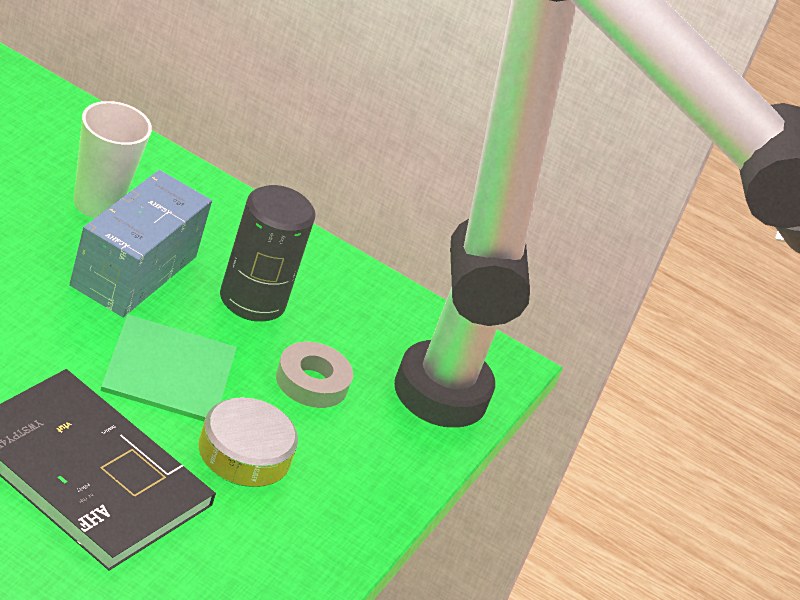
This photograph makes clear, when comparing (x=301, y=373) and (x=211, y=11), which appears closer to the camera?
(x=301, y=373)

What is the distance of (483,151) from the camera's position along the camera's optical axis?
77.14 inches

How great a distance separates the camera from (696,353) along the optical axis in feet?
11.067

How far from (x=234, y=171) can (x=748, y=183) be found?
0.923 m

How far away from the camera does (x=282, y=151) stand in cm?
253.6

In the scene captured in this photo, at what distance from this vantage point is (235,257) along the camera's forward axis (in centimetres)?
212.2

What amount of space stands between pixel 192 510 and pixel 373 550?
0.164 m

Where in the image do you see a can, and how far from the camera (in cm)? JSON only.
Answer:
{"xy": [267, 253], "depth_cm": 209.5}

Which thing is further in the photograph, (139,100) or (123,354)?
(139,100)

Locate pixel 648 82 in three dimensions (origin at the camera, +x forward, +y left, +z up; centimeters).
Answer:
(227.0, -25.1, 22.0)

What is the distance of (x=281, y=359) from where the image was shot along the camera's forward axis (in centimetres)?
209.2

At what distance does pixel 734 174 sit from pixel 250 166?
4.655ft

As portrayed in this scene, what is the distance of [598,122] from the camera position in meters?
2.320

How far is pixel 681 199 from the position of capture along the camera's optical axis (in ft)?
7.597

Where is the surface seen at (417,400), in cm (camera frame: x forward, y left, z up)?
(209.9, -1.6, -9.4)

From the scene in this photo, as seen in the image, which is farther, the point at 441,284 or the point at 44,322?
the point at 441,284

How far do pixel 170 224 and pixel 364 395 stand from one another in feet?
0.798

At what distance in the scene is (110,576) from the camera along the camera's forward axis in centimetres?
185.6
